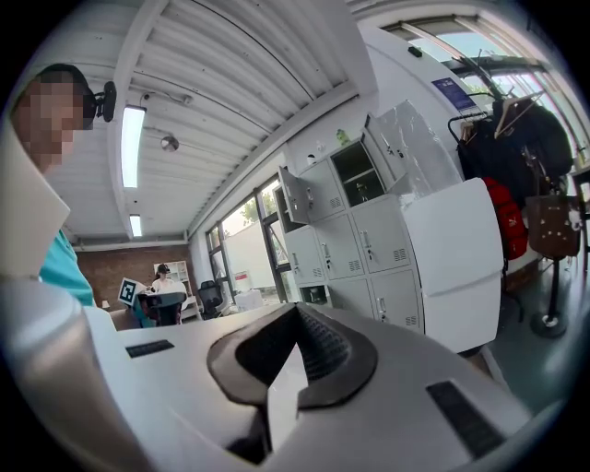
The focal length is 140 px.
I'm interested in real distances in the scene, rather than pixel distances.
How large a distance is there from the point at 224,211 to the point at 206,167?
1253mm

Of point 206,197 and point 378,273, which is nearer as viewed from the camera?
point 378,273

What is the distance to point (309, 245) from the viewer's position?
1078 mm

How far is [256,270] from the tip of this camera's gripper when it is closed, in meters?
2.703

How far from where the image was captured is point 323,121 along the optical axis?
1417mm

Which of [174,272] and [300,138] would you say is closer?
[300,138]

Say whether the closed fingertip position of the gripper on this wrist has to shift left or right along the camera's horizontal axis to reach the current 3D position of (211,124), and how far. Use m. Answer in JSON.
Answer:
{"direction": "left", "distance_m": 1.023}

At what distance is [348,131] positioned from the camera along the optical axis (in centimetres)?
126.0

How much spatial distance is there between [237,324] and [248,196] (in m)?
2.872

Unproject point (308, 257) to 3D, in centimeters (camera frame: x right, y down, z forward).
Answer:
(9.1, 18.4, 108.7)

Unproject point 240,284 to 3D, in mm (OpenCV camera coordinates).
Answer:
(-832, 733, 1895)

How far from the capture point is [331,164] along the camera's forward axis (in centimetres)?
94.9

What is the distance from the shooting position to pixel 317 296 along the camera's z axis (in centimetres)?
114.4

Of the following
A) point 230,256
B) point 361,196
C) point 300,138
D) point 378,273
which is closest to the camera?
point 378,273

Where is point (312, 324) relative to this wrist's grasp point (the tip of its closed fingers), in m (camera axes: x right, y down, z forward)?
(0.017, 0.008, -0.023)

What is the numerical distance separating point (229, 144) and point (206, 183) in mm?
1059

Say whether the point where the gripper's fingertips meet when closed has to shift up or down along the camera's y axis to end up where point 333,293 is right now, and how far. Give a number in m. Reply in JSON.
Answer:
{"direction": "down", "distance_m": 0.388}

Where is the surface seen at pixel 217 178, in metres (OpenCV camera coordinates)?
(-1.485, -1.046, 2.283)

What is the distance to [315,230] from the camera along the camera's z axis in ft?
3.420

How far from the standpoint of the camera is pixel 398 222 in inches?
28.40

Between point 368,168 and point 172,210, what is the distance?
387.9 centimetres

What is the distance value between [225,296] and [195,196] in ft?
8.797

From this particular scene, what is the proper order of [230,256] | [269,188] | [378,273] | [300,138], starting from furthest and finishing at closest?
[230,256] → [269,188] → [300,138] → [378,273]

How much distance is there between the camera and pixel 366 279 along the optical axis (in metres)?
0.838

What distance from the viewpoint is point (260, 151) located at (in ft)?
6.061

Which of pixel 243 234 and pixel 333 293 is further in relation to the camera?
pixel 243 234

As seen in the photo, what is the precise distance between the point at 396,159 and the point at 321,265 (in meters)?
0.831
